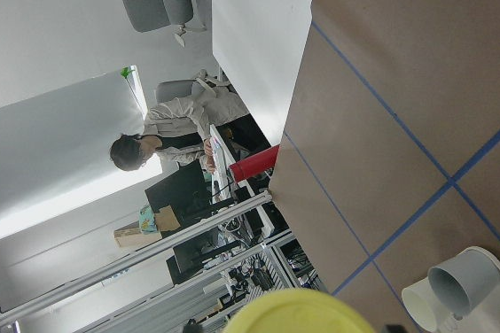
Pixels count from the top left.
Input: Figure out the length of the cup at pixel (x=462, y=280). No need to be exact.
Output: 10 cm
